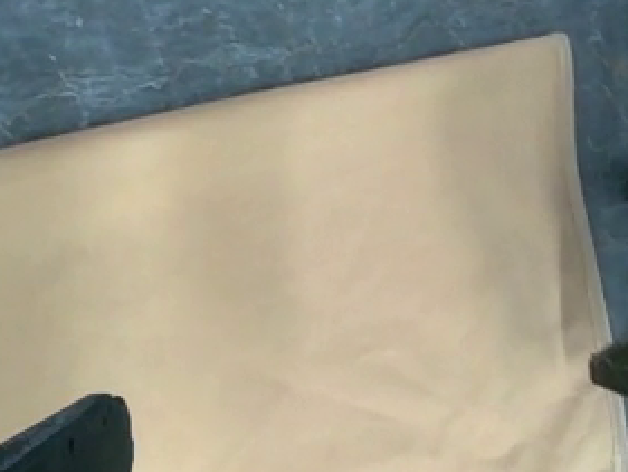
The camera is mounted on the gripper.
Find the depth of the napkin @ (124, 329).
0.35 metres, roughly.
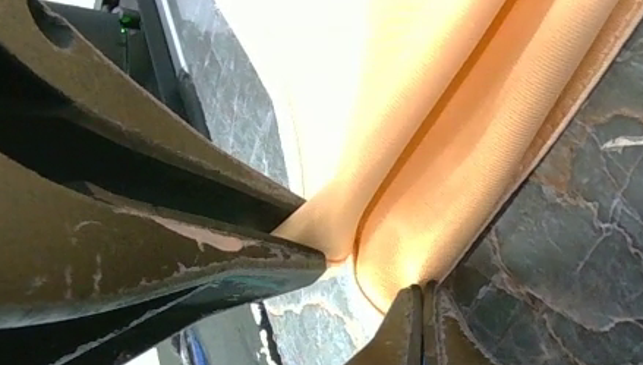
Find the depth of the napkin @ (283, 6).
0.23 metres, roughly.
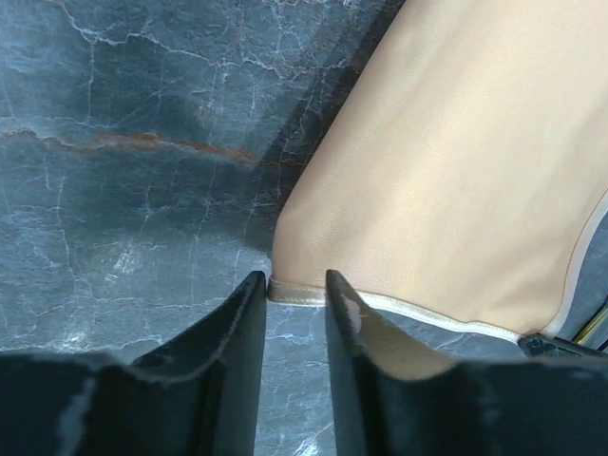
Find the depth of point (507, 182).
0.22 metres, roughly.
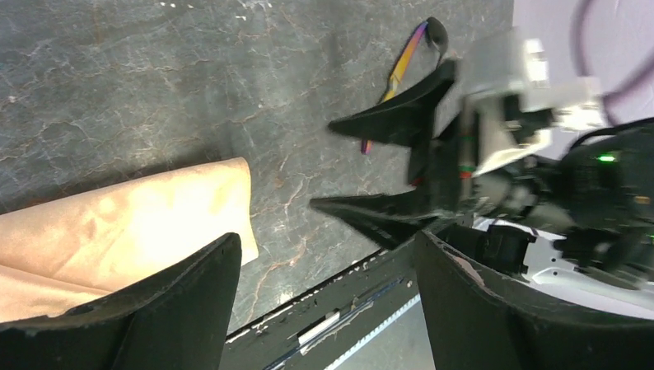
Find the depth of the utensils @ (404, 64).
0.47 metres, roughly.
